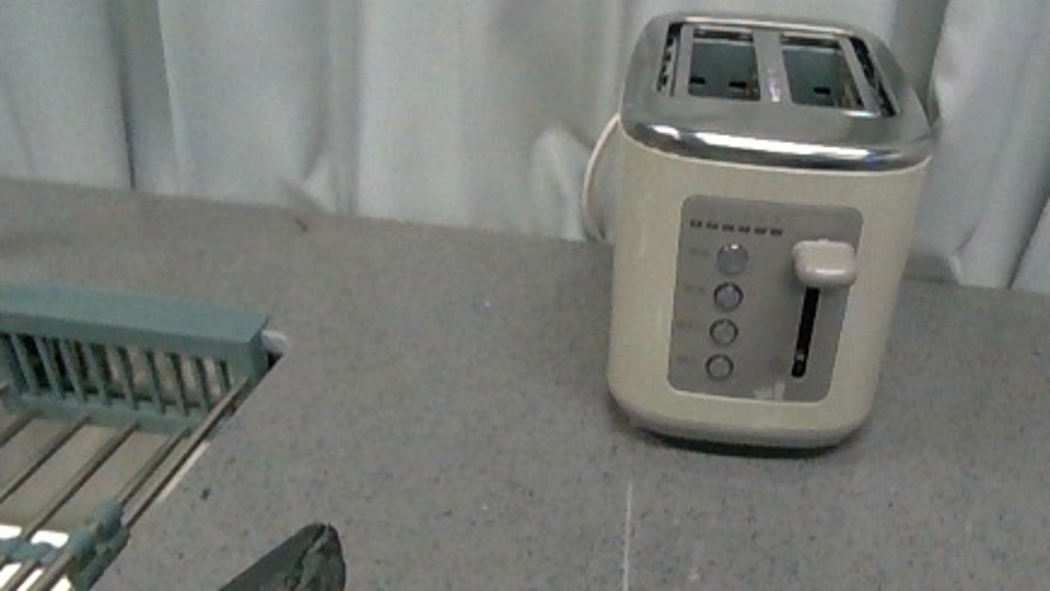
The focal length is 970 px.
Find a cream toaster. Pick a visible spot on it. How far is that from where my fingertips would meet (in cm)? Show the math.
Where the fingertips would meet: at (728, 588), depth ≈ 10.2 cm
Cream toaster: at (776, 136), depth ≈ 43.6 cm
Ahead = object depth - fingertip depth = 43.6 - 10.2 = 33.4 cm
Right of the fingertips ≈ 5.1 cm
Down from the fingertips ≈ -13.4 cm
Total distance = √(ahead² + right² + down²) = √(33.4² + 5.1² + (-13.4)²) = 36.3 cm
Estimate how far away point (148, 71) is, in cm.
74.7
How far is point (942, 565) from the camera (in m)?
0.472
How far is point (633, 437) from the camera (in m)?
0.544
